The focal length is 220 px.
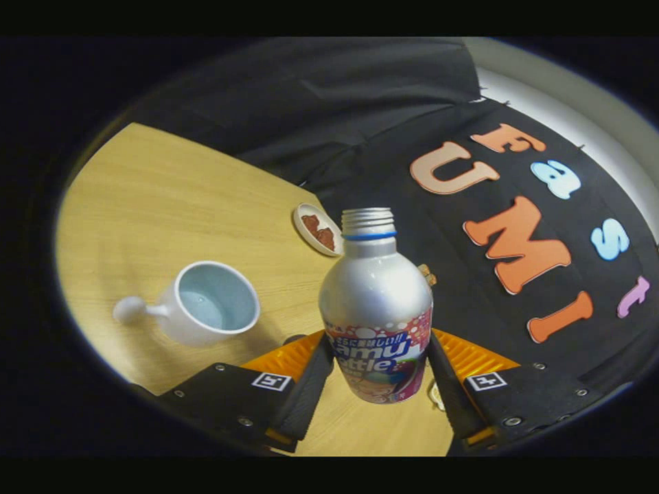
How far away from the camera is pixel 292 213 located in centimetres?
59.4

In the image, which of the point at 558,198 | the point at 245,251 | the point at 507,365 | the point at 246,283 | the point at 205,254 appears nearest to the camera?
the point at 507,365

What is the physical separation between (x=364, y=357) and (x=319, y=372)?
0.03m

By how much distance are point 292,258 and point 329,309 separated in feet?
1.21

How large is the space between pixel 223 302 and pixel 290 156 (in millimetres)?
788

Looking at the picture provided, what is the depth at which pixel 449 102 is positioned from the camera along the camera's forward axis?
67.6cm

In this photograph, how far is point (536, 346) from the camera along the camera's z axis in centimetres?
45.6

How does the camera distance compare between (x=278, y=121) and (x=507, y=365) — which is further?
(x=278, y=121)

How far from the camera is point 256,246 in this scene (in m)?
0.40

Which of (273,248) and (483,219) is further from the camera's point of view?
(483,219)

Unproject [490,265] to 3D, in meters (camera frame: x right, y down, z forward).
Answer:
(0.526, 0.069, 0.602)

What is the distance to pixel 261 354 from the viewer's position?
0.27m

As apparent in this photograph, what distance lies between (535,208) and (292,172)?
96.8 cm

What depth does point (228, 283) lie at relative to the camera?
21.9cm

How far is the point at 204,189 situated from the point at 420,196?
69.1 cm

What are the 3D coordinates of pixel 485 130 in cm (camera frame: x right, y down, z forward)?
(59.4, -56.9, 62.7)

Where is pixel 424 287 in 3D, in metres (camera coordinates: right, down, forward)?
(0.050, 0.024, 0.109)

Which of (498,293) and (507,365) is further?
(498,293)

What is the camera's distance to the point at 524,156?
54.2 cm

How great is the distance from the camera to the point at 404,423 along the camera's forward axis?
0.33 m

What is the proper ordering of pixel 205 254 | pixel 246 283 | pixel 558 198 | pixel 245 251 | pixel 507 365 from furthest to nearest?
pixel 558 198 → pixel 245 251 → pixel 205 254 → pixel 246 283 → pixel 507 365

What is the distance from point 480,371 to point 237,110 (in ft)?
2.82

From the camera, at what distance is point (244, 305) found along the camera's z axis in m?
0.22
